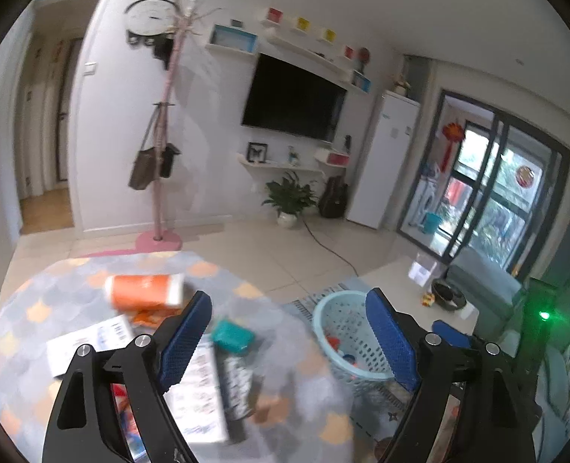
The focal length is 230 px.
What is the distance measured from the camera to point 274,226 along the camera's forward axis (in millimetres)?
2241

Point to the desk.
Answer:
[38,310]

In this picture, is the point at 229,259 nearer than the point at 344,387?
No

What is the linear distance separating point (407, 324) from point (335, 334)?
604 millimetres

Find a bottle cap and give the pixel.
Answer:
(348,358)

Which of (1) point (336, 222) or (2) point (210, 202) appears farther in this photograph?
(1) point (336, 222)

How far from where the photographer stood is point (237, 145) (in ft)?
5.81

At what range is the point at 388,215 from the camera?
116.69 inches

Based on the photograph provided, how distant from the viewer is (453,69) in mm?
1780

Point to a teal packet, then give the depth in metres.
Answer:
[232, 336], 0.266 metres

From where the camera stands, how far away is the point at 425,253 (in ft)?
8.69

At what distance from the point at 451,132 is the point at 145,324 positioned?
4607 mm

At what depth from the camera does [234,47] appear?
126.9cm

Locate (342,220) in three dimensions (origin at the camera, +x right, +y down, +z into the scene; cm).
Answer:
(71.3, -13.3, 281.7)

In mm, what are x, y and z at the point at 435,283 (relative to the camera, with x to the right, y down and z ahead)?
(858, 296, 1091)

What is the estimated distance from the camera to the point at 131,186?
3.799 feet

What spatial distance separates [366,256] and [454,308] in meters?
1.24

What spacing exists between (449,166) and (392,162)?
195.2cm

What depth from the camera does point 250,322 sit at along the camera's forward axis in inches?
12.58

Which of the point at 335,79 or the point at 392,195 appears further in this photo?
the point at 392,195

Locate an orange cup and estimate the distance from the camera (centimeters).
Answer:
(143, 291), 25.2 centimeters

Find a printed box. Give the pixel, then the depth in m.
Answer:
(235,382), 0.227 m
